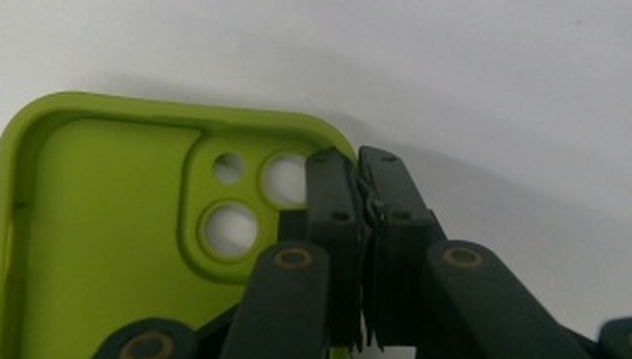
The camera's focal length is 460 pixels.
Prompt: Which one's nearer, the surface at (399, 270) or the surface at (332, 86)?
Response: It looks like the surface at (399, 270) is nearer.

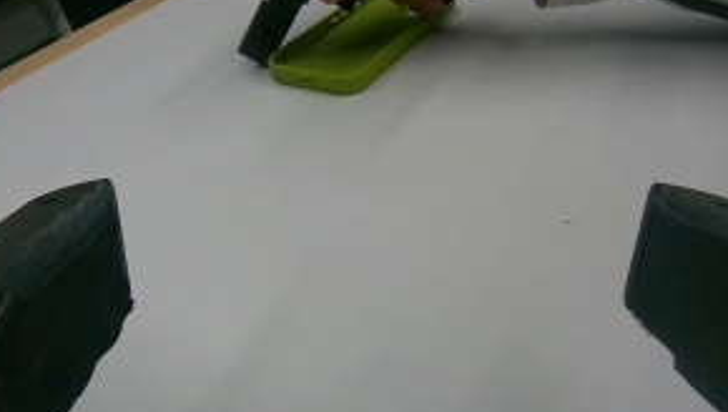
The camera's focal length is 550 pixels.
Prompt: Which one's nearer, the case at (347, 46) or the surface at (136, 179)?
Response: It looks like the surface at (136, 179) is nearer.

